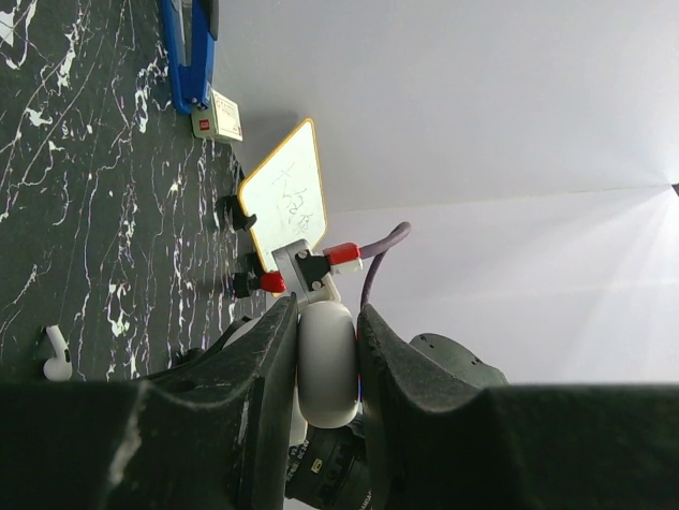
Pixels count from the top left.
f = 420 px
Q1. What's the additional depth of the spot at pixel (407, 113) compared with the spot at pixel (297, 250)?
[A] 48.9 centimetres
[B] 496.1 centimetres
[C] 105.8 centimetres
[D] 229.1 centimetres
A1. [A]

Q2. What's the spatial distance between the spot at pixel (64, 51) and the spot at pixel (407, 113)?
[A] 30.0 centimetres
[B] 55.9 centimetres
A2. [B]

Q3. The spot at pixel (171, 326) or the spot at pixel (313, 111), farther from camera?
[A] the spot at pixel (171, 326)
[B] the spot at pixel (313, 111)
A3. [B]

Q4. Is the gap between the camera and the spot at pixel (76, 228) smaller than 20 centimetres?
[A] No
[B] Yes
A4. [A]

